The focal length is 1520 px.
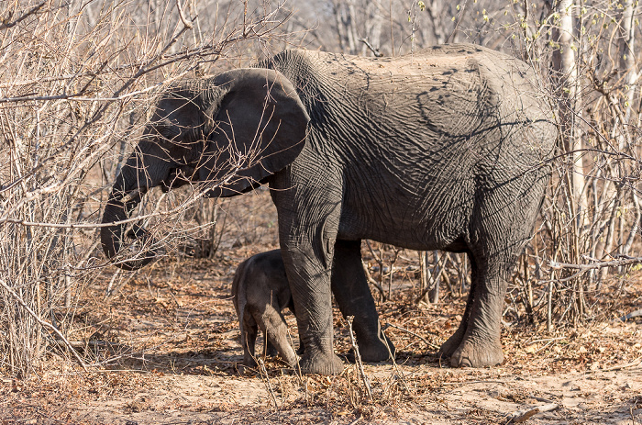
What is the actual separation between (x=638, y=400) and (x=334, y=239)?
9.00 feet

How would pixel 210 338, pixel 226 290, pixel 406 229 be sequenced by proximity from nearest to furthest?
pixel 406 229 < pixel 210 338 < pixel 226 290

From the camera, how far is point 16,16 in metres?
10.2

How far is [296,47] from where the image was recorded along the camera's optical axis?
41.7 ft

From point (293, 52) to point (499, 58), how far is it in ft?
5.82

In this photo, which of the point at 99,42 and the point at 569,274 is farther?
the point at 569,274

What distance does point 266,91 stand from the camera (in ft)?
36.7

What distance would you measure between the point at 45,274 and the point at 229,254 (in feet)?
36.5

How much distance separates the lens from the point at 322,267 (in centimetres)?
1165

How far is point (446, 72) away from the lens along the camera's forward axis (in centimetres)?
1178

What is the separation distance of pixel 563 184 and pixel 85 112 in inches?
194

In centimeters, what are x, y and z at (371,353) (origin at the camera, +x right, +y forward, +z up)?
(43, 1281, -119)

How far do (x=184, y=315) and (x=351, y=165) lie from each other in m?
5.26

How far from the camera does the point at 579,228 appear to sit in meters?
14.3

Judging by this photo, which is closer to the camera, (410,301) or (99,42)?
(99,42)

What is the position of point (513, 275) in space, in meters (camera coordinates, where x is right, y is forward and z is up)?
(1.87, 14.80, -0.62)

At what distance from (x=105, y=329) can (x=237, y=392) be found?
3.03m

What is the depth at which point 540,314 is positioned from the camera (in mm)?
14594

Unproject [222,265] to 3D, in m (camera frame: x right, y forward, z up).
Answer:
(-1.37, 21.16, -0.74)

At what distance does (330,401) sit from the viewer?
10.0m

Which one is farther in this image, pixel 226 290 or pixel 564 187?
pixel 226 290

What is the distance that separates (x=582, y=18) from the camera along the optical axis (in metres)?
12.2

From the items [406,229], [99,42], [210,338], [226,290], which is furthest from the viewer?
[226,290]
